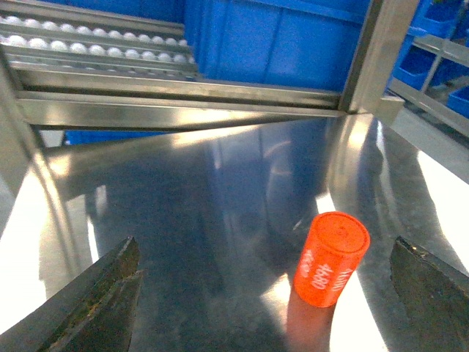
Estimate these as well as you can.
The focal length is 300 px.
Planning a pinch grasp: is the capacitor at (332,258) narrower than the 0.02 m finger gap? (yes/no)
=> No.
